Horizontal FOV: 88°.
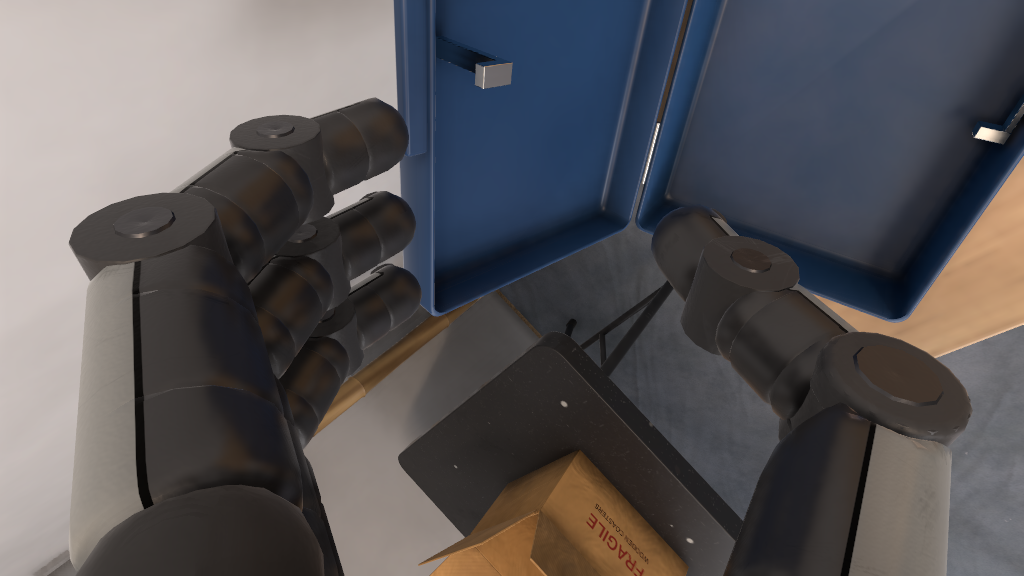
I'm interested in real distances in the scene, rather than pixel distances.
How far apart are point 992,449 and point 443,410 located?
1.396 meters

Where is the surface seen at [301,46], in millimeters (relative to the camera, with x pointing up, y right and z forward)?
(170, -148, 372)

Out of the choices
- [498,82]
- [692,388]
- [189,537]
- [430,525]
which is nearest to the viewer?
[189,537]

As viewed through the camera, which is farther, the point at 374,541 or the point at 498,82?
the point at 374,541

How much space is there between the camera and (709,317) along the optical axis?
112mm

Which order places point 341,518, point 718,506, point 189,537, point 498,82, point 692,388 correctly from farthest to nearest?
point 692,388 > point 341,518 > point 718,506 > point 498,82 > point 189,537

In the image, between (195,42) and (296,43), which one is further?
(296,43)

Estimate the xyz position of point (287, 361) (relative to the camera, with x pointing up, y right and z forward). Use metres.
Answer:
(-0.014, -0.042, 0.098)

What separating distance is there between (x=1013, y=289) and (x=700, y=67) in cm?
22.8

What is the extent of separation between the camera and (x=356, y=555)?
127.6 centimetres

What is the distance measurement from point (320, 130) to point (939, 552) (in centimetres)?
11.5

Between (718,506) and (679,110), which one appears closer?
(679,110)

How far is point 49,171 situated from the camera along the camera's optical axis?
30.1 centimetres

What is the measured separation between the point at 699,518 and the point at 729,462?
1013 millimetres

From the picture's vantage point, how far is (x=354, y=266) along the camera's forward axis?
11.9cm

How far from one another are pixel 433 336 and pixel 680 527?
2.985 feet

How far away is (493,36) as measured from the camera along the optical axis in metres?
0.238

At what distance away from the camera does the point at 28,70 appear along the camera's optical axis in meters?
0.249

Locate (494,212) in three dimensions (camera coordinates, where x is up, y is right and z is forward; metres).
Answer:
(0.043, -0.010, 0.299)

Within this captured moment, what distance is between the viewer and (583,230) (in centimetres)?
35.4

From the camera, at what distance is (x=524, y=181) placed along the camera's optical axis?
0.995 feet

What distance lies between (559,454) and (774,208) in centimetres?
68.3

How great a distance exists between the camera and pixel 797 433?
81mm
